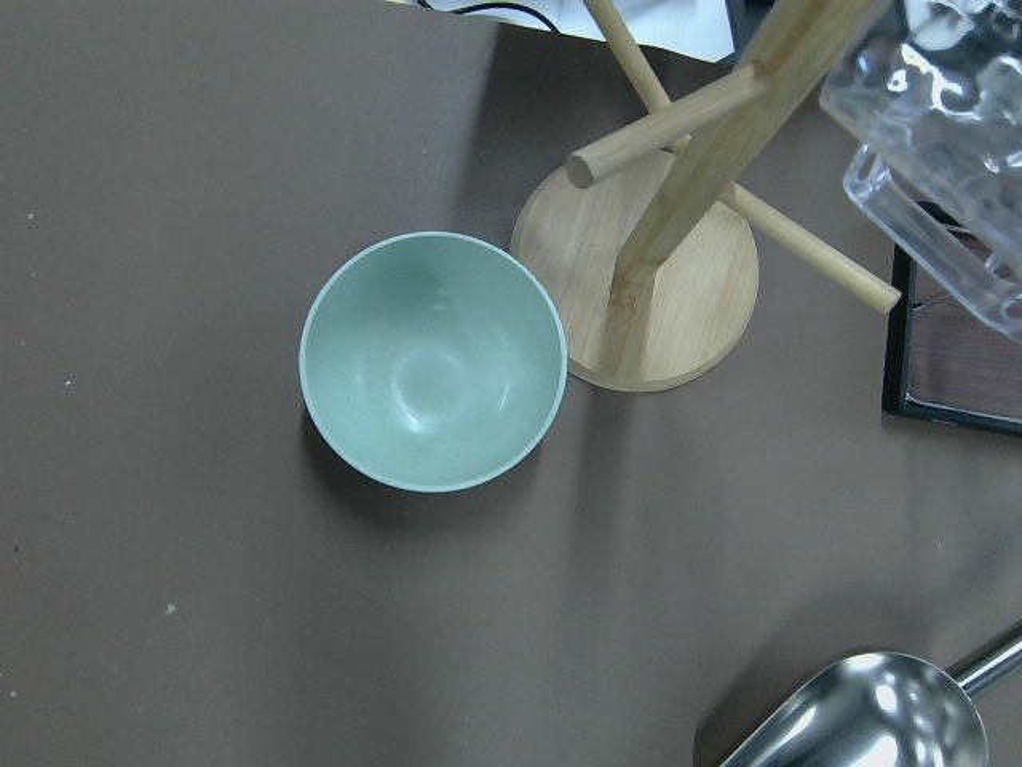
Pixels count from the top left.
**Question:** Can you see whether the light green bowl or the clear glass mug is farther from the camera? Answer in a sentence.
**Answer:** That's the light green bowl.

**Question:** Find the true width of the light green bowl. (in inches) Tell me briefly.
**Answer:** About 5.3 inches, judging by the image.

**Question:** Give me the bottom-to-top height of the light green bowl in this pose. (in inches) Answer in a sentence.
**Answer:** Its top is 2.1 inches up.

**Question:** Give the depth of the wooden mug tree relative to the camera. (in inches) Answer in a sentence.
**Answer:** The camera is 14.9 inches from the wooden mug tree.

